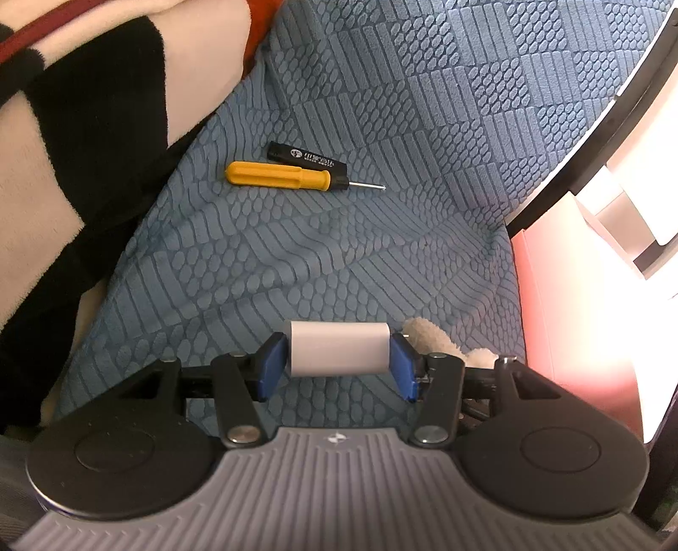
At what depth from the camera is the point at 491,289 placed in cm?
32.1

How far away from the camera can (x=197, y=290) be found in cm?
19.0

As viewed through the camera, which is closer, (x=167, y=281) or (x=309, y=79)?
(x=167, y=281)

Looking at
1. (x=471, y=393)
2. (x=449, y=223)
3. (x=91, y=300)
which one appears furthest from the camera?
(x=449, y=223)

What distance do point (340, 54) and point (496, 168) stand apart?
0.213m

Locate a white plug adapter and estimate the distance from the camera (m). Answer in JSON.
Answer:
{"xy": [339, 350], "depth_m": 0.139}

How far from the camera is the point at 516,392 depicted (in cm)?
7.4

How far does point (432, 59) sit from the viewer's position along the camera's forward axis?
9.87 inches

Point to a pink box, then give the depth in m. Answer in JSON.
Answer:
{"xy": [572, 318], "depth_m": 0.255}

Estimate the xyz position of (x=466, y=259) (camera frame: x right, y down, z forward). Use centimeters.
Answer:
(14.1, -0.9, 33.3)

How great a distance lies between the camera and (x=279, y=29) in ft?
0.769

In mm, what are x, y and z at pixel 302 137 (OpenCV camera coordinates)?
(-38, -132, 304)

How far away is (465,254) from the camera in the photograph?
33.6cm

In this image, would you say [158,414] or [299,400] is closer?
[158,414]

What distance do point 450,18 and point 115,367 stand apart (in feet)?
1.237

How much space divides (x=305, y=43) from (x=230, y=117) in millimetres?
100

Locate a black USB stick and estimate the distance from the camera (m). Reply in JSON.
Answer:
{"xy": [305, 157], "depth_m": 0.296}

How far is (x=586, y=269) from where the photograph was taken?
0.842 feet

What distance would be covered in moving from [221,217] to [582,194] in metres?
0.415

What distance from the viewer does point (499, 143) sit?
0.301 m

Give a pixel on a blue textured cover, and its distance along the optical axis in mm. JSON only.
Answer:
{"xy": [382, 106], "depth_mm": 292}

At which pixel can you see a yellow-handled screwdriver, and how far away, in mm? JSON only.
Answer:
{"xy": [280, 176], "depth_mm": 260}
